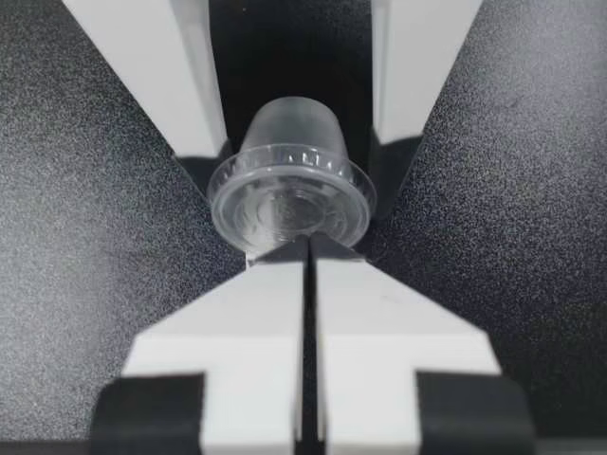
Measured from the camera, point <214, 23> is 20 cm away.
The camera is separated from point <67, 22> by 20 cm.
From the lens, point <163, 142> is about 19 cm away.
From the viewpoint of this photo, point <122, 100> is 20 cm away.
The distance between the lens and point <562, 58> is 20 cm.
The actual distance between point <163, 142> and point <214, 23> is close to 5 cm.
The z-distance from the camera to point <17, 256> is 19 cm.
